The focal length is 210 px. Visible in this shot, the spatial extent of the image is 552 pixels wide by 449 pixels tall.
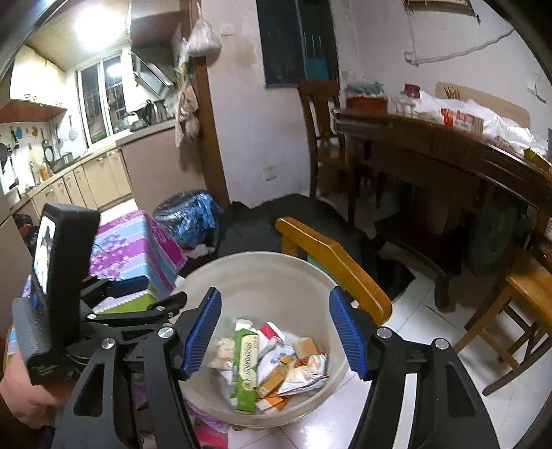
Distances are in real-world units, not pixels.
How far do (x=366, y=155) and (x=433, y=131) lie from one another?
38.5 centimetres

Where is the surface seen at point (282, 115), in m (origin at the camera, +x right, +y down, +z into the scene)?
(0.044, -0.791, 1.223)

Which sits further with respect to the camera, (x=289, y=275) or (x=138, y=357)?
(x=289, y=275)

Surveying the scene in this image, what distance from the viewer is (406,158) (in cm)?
53.0

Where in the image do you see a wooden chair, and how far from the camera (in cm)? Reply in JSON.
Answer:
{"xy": [331, 262], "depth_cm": 31.5}

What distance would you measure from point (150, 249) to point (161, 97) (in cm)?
224.0

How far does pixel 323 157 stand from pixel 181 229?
105.0cm

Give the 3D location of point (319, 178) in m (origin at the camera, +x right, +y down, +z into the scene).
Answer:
(0.340, -0.448, 1.572)

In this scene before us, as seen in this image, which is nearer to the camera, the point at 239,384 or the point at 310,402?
the point at 310,402

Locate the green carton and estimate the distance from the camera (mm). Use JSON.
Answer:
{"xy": [247, 366], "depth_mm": 323}

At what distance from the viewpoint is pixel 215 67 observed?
84.9 cm

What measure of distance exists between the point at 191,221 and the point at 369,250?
909 mm

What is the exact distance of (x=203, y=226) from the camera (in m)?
1.09

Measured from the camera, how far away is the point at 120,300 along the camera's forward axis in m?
0.29

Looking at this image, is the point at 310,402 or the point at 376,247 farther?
the point at 376,247

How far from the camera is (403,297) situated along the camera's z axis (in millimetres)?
876

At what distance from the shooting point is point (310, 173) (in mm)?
1562

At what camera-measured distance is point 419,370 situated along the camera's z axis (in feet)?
0.20

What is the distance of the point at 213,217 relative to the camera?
1068 millimetres

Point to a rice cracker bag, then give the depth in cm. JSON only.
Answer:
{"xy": [305, 371], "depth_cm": 27.5}
